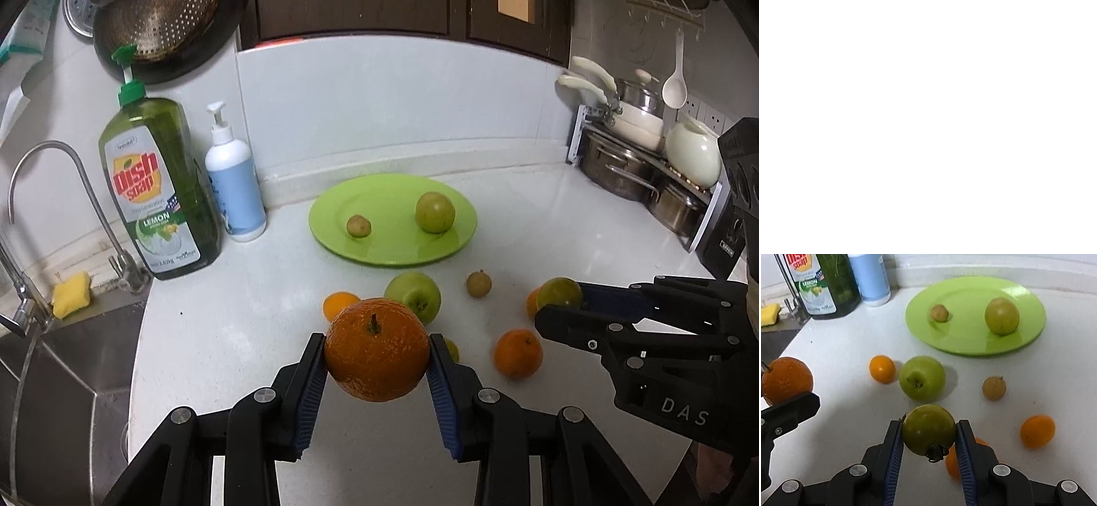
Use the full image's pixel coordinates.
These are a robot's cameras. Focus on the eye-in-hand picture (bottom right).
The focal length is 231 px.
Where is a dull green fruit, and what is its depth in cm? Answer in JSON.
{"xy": [929, 429], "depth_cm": 11.0}
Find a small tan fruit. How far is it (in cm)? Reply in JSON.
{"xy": [994, 387], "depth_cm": 23.6}
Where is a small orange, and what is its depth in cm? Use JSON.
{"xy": [882, 368], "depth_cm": 27.4}
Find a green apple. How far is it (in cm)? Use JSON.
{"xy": [922, 378], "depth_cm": 23.5}
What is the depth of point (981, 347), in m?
0.290
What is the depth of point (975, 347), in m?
0.292
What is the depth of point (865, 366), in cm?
31.7
